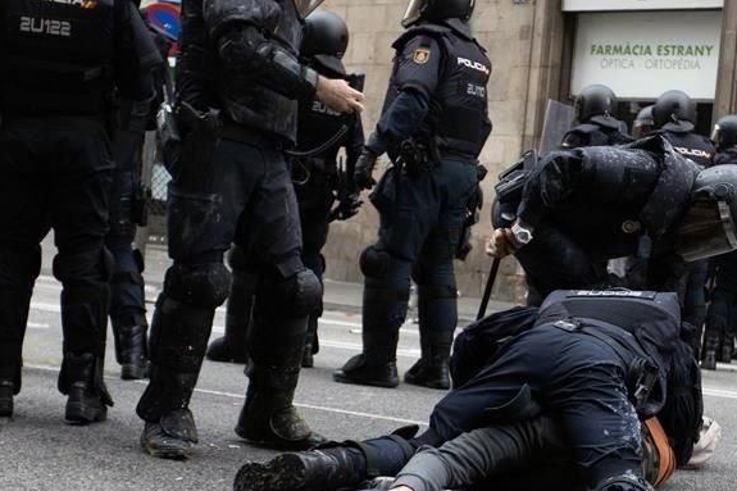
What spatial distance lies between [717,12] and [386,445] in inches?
514

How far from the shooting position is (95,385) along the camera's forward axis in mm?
5731

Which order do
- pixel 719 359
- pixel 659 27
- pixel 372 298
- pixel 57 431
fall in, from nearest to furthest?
pixel 57 431 < pixel 372 298 < pixel 719 359 < pixel 659 27

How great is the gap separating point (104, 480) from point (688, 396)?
6.26 feet

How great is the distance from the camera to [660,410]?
15.8 feet

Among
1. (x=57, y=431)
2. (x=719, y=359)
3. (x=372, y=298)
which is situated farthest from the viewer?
(x=719, y=359)

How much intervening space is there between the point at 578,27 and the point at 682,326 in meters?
12.8

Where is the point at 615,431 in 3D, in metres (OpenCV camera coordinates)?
(0.68, 0.51, 4.15)

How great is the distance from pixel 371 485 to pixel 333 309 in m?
10.8

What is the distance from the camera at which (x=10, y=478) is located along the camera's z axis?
451 centimetres

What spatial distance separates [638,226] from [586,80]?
39.6 feet

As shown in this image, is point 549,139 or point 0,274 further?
point 549,139

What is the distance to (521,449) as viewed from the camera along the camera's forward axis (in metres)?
4.31

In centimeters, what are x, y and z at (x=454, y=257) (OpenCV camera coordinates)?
(48, 6, 833)

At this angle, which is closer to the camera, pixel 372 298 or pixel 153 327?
pixel 153 327

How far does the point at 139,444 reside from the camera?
207 inches

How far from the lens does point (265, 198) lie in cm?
510

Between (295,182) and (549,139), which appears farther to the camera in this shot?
(549,139)

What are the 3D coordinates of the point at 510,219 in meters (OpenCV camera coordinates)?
(0.57, -0.10, 6.05)

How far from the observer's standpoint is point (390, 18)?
18.2 m

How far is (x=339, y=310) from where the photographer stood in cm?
1493

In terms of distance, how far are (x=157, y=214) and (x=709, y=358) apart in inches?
299

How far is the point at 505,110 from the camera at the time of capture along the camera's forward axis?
17.4 m
